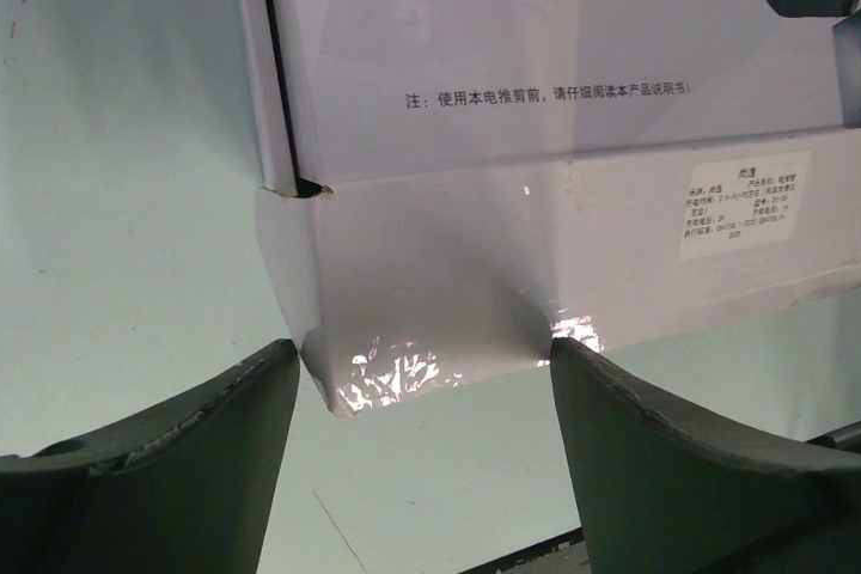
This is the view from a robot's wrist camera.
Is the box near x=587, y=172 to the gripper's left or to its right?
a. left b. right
b. right

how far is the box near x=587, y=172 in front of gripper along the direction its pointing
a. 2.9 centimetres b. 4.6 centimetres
a. 2.9 centimetres

